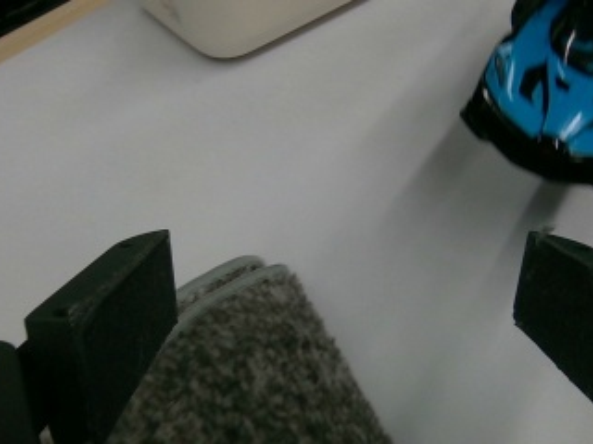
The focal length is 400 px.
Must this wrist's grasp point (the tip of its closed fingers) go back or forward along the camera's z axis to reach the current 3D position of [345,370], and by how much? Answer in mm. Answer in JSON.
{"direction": "forward", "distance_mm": 52}

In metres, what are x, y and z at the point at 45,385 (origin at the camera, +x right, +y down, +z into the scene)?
(-0.038, 0.025, 0.062)

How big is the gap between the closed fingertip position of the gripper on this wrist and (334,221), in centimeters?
10.1

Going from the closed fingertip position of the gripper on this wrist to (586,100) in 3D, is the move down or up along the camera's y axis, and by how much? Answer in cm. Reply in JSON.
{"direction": "up", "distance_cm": 4.8}

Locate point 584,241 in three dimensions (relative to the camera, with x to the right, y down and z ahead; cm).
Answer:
(14.0, 0.9, 19.0)

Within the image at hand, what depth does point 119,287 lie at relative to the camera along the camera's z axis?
7.2 centimetres

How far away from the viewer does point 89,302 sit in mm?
65

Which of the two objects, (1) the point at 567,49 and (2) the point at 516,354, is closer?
(1) the point at 567,49

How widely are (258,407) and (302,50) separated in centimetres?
25.7

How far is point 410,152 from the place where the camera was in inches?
9.32

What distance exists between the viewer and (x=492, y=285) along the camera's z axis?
18.2cm

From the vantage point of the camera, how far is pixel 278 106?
0.274 meters

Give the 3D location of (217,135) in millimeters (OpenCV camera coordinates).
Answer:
(-51, -56, 264)

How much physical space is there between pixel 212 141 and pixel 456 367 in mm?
192

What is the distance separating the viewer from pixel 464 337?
170 mm

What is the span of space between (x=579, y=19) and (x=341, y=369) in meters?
0.154

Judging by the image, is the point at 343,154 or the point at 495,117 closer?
the point at 495,117

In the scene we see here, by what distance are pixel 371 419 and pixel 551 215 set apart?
0.137m

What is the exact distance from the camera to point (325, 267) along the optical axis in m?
0.198

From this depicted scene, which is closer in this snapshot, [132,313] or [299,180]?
[132,313]

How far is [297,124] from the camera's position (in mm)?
262

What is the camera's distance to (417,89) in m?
0.269

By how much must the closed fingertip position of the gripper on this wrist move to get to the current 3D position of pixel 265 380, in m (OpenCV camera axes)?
(-0.025, 0.054, 0.043)

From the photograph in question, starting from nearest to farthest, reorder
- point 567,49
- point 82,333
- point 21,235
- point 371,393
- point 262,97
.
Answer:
point 82,333 → point 567,49 → point 371,393 → point 21,235 → point 262,97

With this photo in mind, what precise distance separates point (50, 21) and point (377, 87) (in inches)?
12.82

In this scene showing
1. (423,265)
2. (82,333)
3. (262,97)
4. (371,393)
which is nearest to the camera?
(82,333)

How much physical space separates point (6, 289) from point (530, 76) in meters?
0.258
